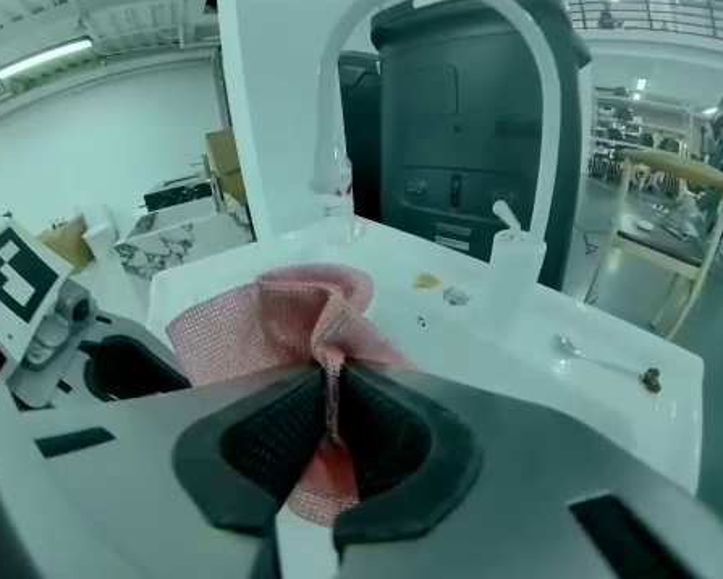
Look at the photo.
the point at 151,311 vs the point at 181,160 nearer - the point at 151,311
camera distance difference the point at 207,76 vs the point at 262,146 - 155.3 centimetres
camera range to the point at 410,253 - 44.2 centimetres
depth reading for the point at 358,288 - 11.4 centimetres
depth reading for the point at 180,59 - 166.0 centimetres
